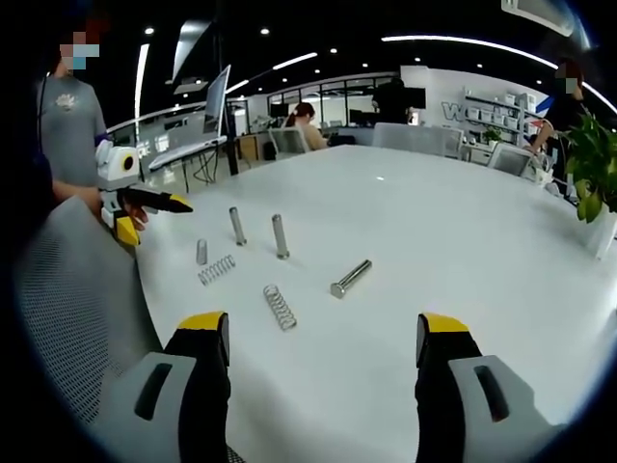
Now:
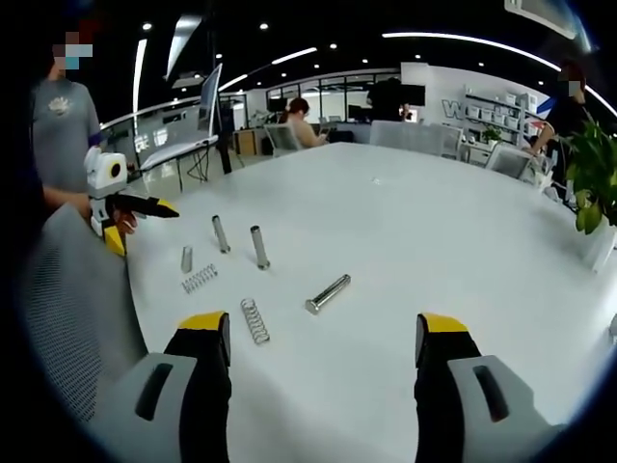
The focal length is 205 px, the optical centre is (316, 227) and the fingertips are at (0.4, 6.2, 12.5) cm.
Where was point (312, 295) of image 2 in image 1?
[337, 279]
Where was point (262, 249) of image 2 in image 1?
[283, 238]
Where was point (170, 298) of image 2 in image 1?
[184, 290]
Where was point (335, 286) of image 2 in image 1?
[358, 270]
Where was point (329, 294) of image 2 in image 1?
[353, 277]
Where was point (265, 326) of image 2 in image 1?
[291, 311]
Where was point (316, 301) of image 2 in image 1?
[342, 284]
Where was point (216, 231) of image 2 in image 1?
[233, 222]
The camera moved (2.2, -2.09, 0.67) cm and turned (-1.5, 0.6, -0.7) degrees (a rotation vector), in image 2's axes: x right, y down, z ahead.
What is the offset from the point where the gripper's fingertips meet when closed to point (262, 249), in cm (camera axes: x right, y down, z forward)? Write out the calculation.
Match in image 1: (283, 238)
Lens distortion: small
Without the rotation = (283, 238) rotated by (1.5, -0.6, 0.7) degrees = (281, 232)
Parallax in x = 281 - 262 = 19 px
Pixels from centre = 281 - 316 = -35 px
Depth = (focal length * move right - pixels from centre * move ahead) / parallax = (205 * 2.2 - (-35) * 0.67) / 19 = (451 - (-23.45)) / 19 = 474.45 / 19 = 25.0 cm
Right of the camera: about -6.8 cm
Down from the camera: about 2.7 cm
From the fingertips = (right, down, depth) - fingertips = (-6.8, 2.7, 25.0) - (0.4, 6.2, 12.5) = (-7.2, -3.5, 12.5) cm
Between the fingers? no
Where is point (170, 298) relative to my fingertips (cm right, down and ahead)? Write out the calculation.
Match in image 1: (184, 290)
Lens distortion: too large to triangulate
Depth: about 20.3 cm
Right of the camera: about -19.0 cm
Down from the camera: about 9.2 cm
From the fingertips = (right, down, depth) - fingertips = (-19.0, 9.2, 20.3) - (0.4, 6.2, 12.5) = (-19.4, 3.0, 7.8) cm
Between the fingers? no
